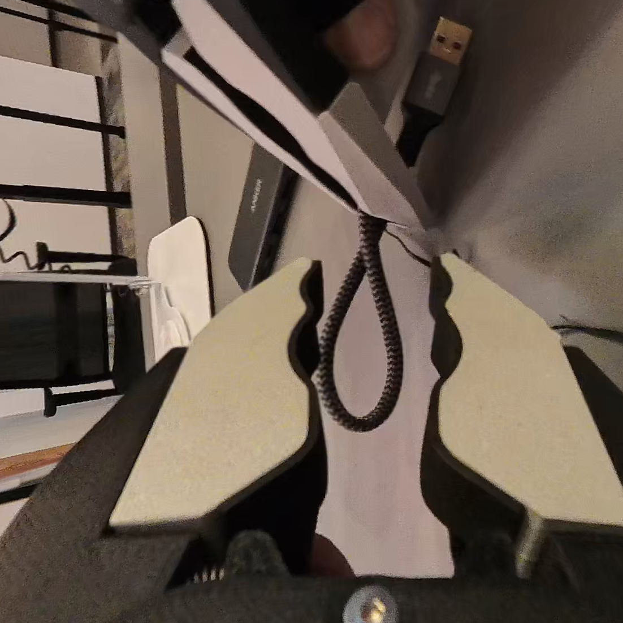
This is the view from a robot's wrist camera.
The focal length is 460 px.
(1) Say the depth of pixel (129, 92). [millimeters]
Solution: ~534 millimeters
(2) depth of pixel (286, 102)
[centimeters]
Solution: ~11.9 centimeters
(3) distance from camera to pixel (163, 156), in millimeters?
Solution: ~447 millimeters
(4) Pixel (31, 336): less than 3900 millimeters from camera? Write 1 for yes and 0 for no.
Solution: 1
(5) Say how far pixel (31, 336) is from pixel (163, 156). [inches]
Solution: ~70.6 inches
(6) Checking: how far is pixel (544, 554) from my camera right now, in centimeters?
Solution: ~5.8 centimeters
